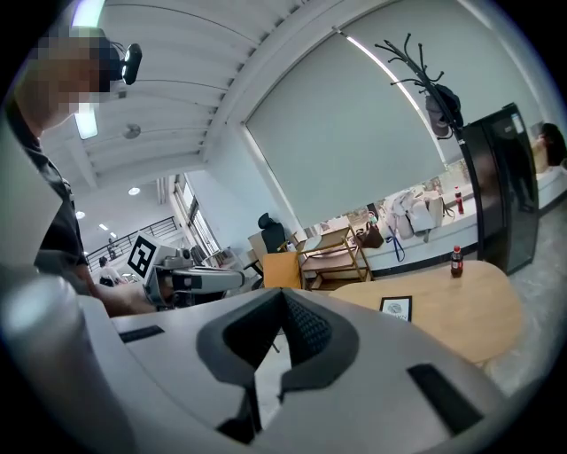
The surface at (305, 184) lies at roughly 159 cm from the camera.
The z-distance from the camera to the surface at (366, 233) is 116 cm.
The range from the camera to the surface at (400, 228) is 96 cm.
